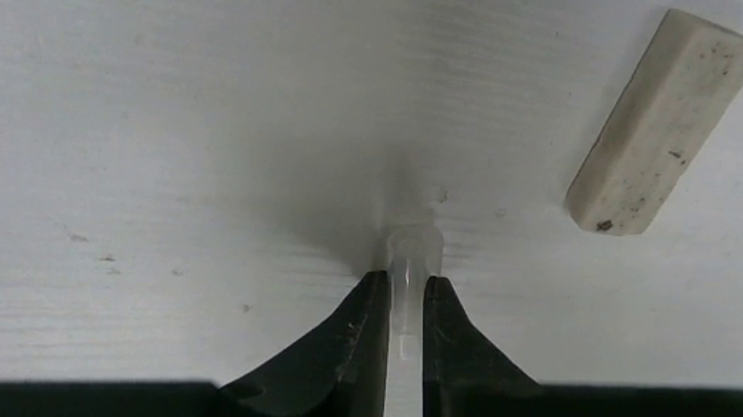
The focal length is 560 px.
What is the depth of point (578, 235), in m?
0.16
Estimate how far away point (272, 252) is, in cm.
13.8
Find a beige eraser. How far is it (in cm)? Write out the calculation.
Position in the image: (695, 64)
Endpoints: (605, 232), (719, 25)
Size in pixels = √((719 − 605)² + (232 − 25)²) = 236 px
True size ≈ 5.3 cm
Depth = focal length × true size ÷ size in pixels = 560 × 5.3 ÷ 236 = 12.6 cm
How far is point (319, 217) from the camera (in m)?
0.13
